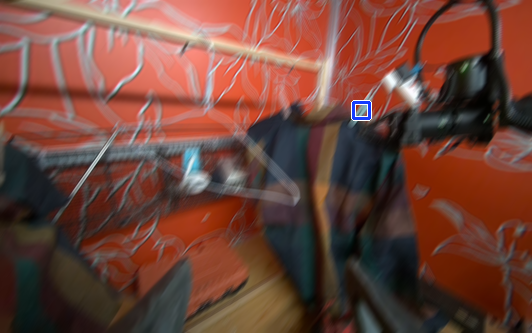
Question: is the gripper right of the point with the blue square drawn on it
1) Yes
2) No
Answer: 2

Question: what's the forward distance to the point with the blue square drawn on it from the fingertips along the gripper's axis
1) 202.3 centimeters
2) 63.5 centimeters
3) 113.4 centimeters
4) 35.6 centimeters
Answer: 4

